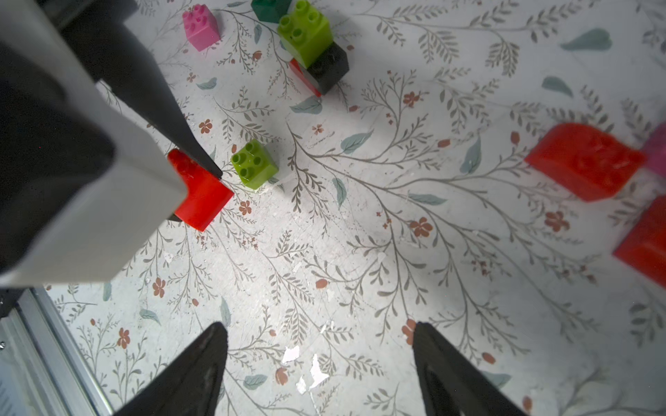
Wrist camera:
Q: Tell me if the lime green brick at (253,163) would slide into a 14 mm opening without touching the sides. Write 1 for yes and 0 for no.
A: 0
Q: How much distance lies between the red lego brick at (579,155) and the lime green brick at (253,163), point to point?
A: 240 mm.
